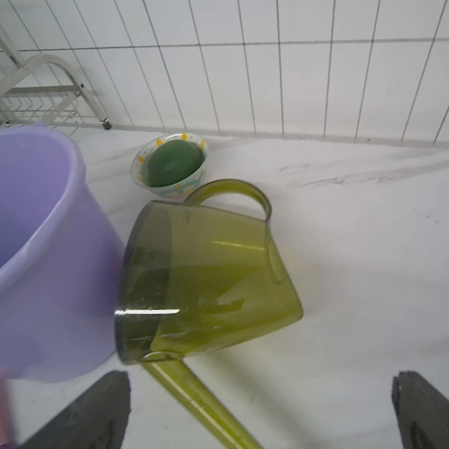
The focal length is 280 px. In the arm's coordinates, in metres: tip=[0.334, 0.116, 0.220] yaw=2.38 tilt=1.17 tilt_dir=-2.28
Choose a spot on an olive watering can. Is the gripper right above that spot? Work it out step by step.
Olive watering can: pixel (206, 286)
Going straight down, the gripper lands at: (290, 445)
Gap right in the image ≈ -0.068 m
Gap up in the image ≈ 0.103 m
Image right, in the arm's axes = (cos(yaw), sin(yaw)) = (cos(2.38), sin(2.38)) = (-0.724, 0.690)
Image up, in the arm's axes = (-sin(yaw), cos(yaw)) = (-0.690, -0.724)
Move = gap right × image right + gap up × image up = -0.068 × (-0.724, 0.690) + 0.103 × (-0.690, -0.724) = (-0.022, -0.121) m
Target = tip + move = (0.334, 0.116) + (-0.022, -0.121) = (0.312, -0.005) m
Length of the move = √((-0.022)² + (-0.121)²) = 0.123 m
Lined up (within 0.02 m)? 0.123 ≥ 0.02, so no
